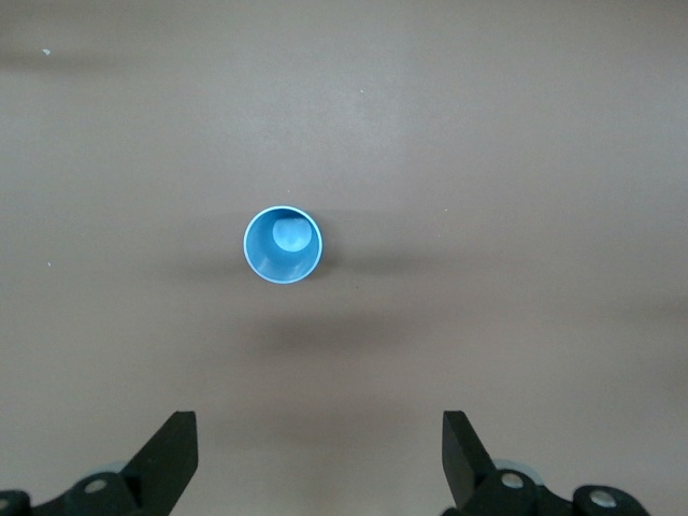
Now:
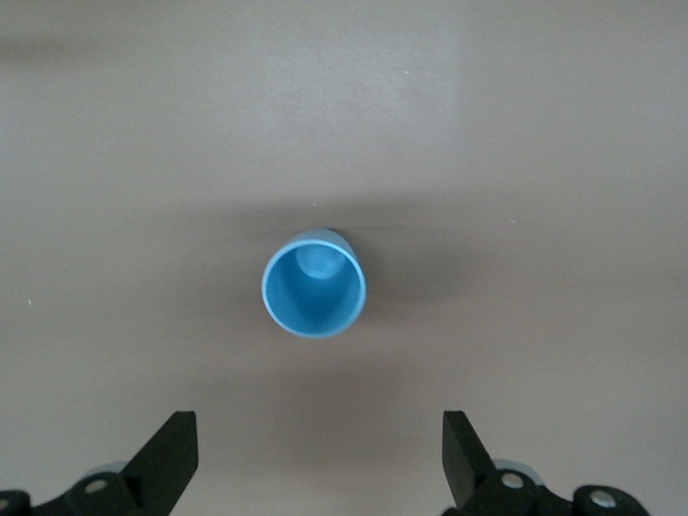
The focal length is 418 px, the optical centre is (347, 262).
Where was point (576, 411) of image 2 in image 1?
[502, 373]
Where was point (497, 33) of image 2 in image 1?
[429, 66]
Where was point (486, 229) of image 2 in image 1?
[424, 215]
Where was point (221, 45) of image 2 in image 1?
[222, 65]
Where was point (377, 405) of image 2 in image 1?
[336, 363]
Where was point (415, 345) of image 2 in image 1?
[368, 311]
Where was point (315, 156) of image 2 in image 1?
[290, 152]
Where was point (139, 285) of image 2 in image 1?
[142, 252]
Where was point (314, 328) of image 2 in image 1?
[283, 278]
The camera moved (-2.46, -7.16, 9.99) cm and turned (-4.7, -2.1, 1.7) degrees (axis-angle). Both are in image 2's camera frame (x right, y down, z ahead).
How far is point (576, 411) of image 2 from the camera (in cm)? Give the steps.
In image 1: (502, 373)
Lens distortion: small
Corrected for the turn = (502, 373) rotated by (4.7, 2.1, -1.7) degrees = (519, 334)
Parallax in y = 334 − 411 = -77 px
Pixels from centre = 334 − 262 = 72 px
Depth = (focal length × move down − pixels from centre × move ahead) ÷ parallax = (418 × (-7.16) − 72 × 9.99) ÷ (-77) = (-2992.88 − 719.28) ÷ (-77) = -3712.16 ÷ (-77) = 48.2 cm
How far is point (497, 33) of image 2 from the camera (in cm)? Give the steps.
In image 1: (429, 66)
Lens distortion: small
Corrected for the turn = (429, 66) rotated by (4.7, 2.1, -1.7) degrees = (442, 18)
Parallax in x = 442 − 497 = -55 px
Pixels from centre = 442 − 347 = 95 px
Depth = (focal length × move right − pixels from centre × move ahead) ÷ parallax = (418 × (-2.46) − 95 × 9.99) ÷ (-55) = (-1028.28 − 949.05) ÷ (-55) = -1977.33 ÷ (-55) = 36.0 cm
